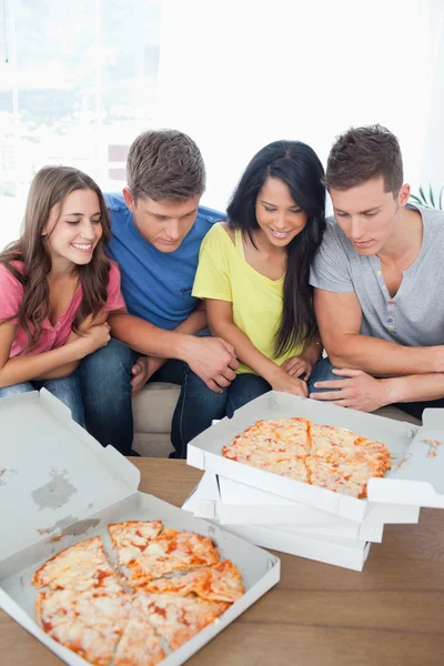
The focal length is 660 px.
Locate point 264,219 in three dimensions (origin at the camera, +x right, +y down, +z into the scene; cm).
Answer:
(12, -31, 180)

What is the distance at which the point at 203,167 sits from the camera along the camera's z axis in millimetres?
1845

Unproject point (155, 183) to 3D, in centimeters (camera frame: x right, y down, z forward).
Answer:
(-17, -39, 174)

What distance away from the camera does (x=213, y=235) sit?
1.99 m

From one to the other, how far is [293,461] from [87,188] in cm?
98

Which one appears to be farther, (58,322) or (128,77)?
(128,77)

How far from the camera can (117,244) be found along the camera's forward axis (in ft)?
6.55

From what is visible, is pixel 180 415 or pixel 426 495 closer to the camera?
pixel 426 495

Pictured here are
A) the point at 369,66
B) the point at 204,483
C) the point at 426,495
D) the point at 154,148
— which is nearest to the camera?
the point at 426,495

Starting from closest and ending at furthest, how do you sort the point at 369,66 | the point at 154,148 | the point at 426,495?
the point at 426,495, the point at 154,148, the point at 369,66

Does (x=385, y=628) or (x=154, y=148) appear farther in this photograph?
(x=154, y=148)

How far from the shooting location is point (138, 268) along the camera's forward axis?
2018 millimetres

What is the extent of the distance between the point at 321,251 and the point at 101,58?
2.53 m

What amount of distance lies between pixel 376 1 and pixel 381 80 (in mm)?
401

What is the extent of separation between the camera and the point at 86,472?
4.02 ft

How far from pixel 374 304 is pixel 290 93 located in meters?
2.22

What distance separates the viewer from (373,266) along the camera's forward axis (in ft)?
6.13

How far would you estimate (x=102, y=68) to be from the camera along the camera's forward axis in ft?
12.5

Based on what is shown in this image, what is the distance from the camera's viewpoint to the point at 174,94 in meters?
3.71

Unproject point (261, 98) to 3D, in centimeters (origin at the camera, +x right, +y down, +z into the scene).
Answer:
(22, -133, 372)

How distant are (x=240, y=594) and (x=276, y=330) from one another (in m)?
1.13

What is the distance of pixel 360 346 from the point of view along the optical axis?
185cm

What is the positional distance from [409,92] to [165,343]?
2.53m
